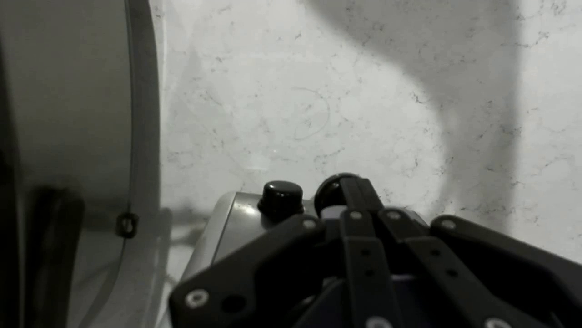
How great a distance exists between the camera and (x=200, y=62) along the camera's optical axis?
0.234 meters

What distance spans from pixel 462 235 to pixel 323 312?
0.196ft

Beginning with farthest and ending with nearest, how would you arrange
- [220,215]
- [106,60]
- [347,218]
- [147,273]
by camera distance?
[147,273]
[220,215]
[106,60]
[347,218]

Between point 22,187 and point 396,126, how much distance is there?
0.729 ft

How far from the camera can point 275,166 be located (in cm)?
25.6

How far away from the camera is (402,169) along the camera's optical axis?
0.857ft

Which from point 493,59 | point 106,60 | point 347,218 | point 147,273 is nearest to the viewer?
point 347,218

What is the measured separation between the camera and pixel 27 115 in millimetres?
115

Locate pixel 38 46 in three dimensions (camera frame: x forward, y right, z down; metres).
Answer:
(0.117, -0.089, -0.042)

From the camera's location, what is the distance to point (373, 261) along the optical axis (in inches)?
3.68

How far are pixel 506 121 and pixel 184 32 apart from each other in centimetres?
24.5

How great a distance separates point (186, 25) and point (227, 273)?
0.624 ft

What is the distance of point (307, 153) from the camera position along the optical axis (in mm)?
254

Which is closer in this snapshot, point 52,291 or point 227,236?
point 52,291

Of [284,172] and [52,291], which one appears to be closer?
[52,291]

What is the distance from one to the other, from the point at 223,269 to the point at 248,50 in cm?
17.6

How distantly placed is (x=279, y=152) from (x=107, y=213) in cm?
12.0

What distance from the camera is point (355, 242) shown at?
103 mm

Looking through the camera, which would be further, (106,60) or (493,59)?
(493,59)

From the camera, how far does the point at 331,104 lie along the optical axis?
245 mm

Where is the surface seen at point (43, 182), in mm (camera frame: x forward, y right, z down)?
(126, -95, 7)

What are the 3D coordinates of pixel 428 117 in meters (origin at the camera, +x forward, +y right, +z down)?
(0.251, 0.101, -0.035)

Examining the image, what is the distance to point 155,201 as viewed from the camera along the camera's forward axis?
26.0 cm
